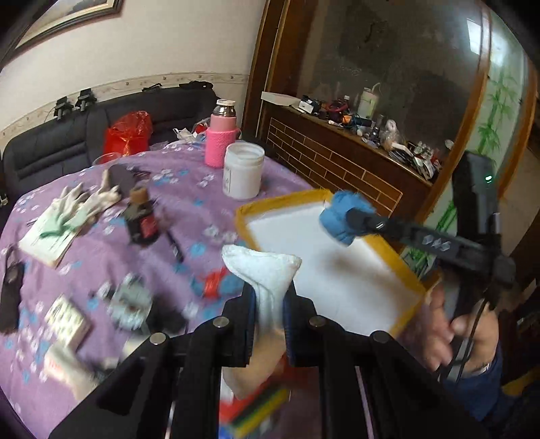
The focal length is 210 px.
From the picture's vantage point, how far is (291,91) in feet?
4.295

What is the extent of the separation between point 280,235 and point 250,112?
4.823ft

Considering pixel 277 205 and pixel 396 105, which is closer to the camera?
pixel 277 205

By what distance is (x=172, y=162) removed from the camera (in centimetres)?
52.7

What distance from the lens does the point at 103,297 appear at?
0.728 ft

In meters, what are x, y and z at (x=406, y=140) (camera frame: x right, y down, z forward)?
(0.686, -0.430, 0.800)

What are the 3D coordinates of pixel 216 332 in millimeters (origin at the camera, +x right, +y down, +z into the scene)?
(-21, 42, 74)

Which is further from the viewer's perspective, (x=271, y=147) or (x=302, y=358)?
(x=271, y=147)

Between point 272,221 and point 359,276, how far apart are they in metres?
0.200

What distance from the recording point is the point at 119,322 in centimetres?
17.0

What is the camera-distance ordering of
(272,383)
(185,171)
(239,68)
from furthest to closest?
(239,68) → (185,171) → (272,383)

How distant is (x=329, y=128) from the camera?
92.1 centimetres

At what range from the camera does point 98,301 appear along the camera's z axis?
215mm

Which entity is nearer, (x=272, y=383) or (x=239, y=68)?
(x=272, y=383)

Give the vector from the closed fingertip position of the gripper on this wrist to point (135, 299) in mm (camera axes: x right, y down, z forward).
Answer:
(-157, 49, 66)

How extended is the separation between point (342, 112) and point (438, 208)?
0.703 meters

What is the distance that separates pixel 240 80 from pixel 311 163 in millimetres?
1145

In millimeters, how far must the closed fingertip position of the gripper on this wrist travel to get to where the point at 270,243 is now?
241

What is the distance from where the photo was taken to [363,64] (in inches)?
32.14

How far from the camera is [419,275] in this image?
0.920 metres

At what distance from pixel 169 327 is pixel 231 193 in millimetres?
307

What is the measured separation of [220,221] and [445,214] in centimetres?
101.3

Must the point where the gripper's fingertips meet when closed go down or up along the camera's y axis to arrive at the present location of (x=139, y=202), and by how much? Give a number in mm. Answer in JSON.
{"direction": "up", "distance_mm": 74}

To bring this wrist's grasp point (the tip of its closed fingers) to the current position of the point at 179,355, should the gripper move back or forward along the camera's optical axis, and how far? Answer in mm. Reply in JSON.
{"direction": "back", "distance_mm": 67}

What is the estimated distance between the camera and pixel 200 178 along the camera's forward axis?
0.497m

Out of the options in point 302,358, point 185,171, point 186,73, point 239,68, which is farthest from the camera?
point 239,68

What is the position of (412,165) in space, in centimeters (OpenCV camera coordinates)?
(64.3, -27.3, 73.5)
